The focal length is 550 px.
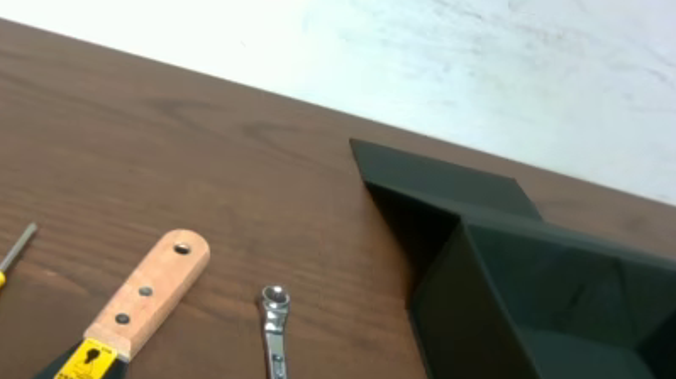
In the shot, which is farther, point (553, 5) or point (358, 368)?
point (553, 5)

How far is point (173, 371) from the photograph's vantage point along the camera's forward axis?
0.27 metres

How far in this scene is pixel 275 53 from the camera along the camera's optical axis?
1.906 feet

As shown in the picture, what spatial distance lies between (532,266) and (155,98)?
13.80 inches

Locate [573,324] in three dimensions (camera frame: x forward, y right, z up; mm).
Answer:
(427, 174, -101)

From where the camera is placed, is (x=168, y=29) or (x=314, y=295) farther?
(x=168, y=29)

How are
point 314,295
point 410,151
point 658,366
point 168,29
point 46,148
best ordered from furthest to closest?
point 410,151
point 168,29
point 658,366
point 46,148
point 314,295

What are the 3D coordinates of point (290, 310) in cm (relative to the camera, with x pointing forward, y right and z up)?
(34.4, -3.1, -7.7)

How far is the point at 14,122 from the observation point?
397mm

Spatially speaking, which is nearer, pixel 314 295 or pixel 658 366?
pixel 314 295

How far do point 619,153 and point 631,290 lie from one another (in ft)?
1.05

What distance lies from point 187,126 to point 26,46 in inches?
7.08

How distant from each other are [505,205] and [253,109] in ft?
0.89

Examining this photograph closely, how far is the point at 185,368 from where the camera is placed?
27.7 centimetres

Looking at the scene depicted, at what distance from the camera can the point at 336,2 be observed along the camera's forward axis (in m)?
0.56

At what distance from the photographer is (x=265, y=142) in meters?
0.51

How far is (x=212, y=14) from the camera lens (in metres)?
0.55

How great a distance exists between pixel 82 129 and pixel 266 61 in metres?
0.22

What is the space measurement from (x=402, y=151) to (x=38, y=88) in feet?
1.16

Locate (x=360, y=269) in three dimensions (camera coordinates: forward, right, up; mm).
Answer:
(405, 15, -59)

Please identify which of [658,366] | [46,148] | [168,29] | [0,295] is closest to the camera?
[0,295]

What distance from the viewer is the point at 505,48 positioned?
1.990 ft

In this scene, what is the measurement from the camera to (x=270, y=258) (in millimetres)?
378
